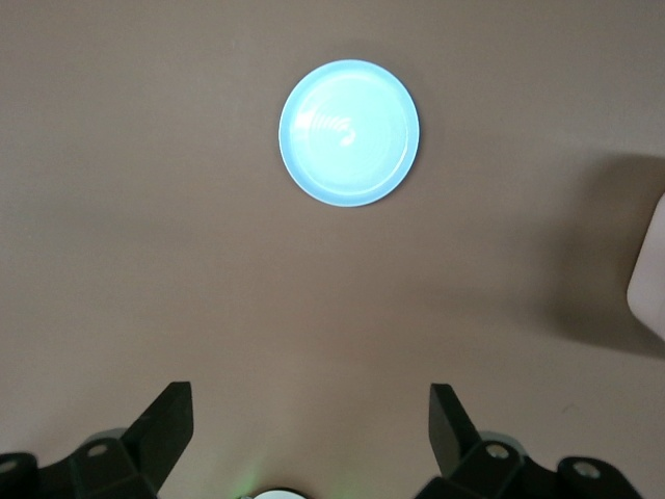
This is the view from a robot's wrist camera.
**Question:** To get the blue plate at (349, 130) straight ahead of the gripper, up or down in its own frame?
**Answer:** It's up.

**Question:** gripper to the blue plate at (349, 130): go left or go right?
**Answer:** I'm going with right.

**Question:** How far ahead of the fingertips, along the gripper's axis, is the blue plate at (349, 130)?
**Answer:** Roughly 389 mm ahead of the tips.

